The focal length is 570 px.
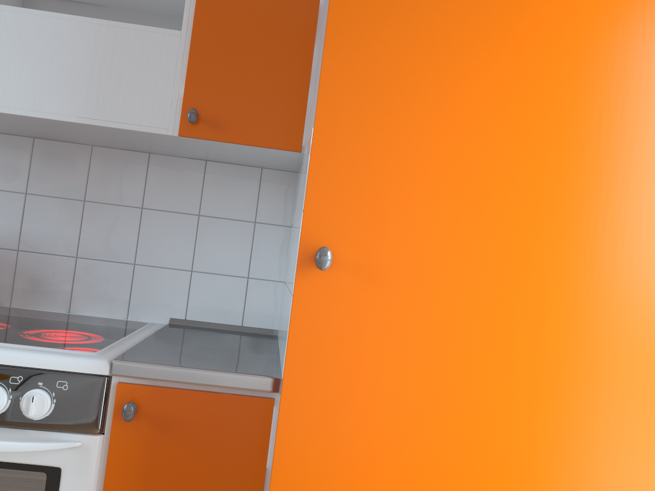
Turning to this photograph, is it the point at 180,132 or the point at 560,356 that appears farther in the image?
the point at 180,132

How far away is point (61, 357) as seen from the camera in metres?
1.19

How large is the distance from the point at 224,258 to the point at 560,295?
45.7 inches

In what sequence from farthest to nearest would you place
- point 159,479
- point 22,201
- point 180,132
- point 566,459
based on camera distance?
point 22,201 > point 180,132 > point 159,479 > point 566,459

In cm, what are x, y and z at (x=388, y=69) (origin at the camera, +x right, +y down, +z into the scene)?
(14, -30, 99)

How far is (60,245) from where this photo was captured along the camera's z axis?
1846 millimetres

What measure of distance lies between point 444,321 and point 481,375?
109mm

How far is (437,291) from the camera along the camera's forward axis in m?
0.97

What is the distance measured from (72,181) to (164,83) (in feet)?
1.79

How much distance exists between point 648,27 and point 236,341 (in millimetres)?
1234

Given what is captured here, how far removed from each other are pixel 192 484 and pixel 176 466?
0.05 metres

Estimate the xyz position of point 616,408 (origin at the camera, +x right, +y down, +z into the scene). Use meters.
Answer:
(0.52, 0.29, 0.96)

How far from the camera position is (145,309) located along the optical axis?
6.10 feet

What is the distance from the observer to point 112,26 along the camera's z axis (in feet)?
5.04

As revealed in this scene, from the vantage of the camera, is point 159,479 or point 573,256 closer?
point 573,256

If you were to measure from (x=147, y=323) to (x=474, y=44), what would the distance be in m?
1.28

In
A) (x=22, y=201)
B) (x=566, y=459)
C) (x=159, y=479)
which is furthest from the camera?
(x=22, y=201)

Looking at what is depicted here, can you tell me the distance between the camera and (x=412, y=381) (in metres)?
0.96

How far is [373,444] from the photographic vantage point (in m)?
0.96

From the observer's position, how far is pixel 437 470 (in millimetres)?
956

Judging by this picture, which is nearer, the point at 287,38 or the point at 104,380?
the point at 104,380

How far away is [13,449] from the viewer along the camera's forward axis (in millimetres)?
1133

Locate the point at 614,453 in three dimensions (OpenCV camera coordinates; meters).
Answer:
(0.51, 0.36, 0.95)
